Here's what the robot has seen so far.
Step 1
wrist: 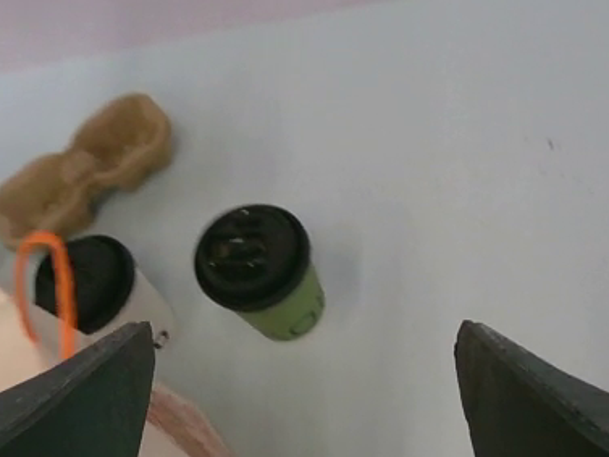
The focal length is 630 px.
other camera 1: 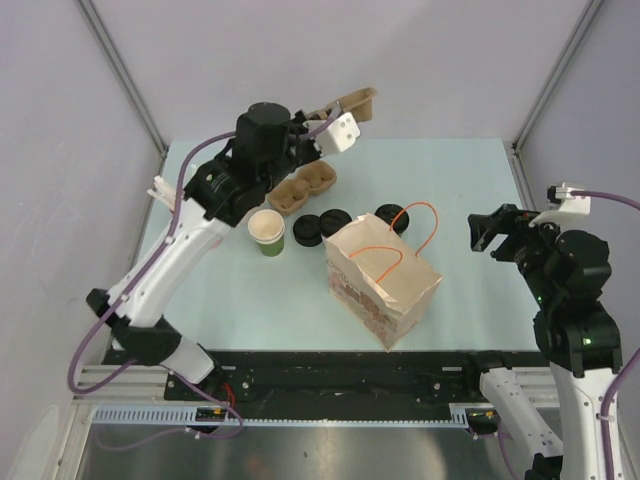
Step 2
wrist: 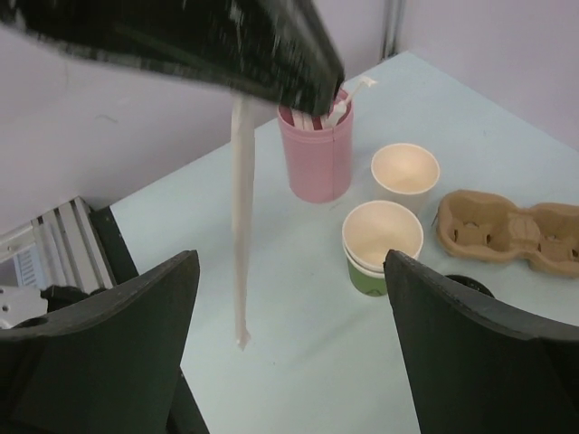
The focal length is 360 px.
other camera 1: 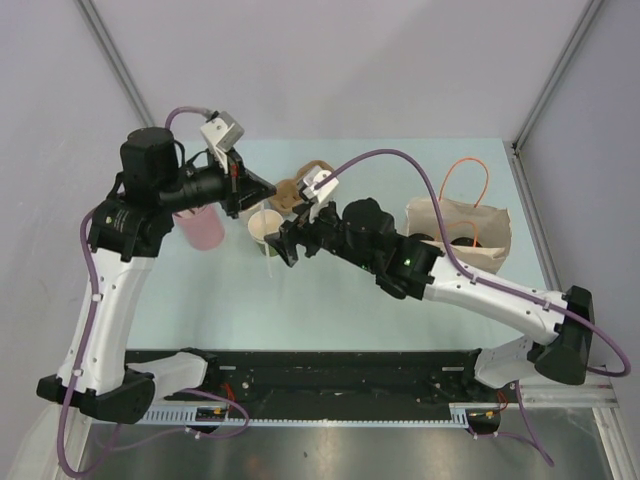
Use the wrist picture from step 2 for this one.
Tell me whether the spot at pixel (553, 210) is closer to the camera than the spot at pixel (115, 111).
yes

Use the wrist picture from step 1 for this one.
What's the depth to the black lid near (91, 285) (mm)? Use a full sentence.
The z-distance from the camera to the black lid near (91, 285) is 487 mm.

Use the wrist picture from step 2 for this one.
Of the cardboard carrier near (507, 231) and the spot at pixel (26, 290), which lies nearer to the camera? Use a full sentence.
Comparing the cardboard carrier near (507, 231) and the spot at pixel (26, 290), the smaller distance from the camera belongs to the spot at pixel (26, 290).

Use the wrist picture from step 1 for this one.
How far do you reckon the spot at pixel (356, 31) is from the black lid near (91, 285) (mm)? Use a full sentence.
The real-world distance between the spot at pixel (356, 31) and the black lid near (91, 285) is approximately 428 mm.

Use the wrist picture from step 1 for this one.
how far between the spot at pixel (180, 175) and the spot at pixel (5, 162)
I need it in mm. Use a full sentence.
Measured point to point, the spot at pixel (180, 175) and the spot at pixel (5, 162) are 262 mm apart.

